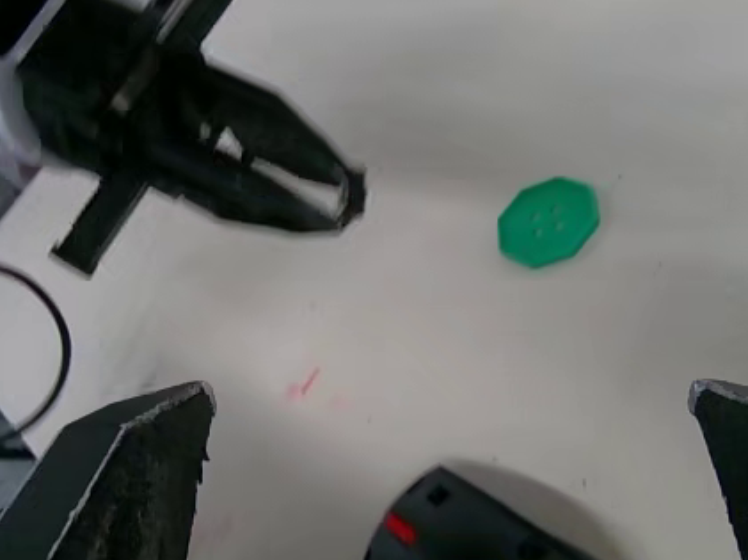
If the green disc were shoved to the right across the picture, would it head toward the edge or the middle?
the edge
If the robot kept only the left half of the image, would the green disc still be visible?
no
